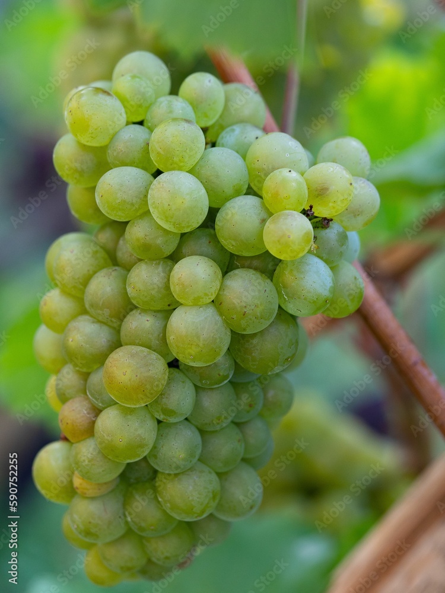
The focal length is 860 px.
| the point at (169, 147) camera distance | 20 cm |
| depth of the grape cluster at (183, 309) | 20 cm |
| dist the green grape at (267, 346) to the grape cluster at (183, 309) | 2 cm |
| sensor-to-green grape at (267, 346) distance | 20 cm |
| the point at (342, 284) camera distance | 21 cm |
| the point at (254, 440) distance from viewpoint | 22 cm |
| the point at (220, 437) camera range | 21 cm |
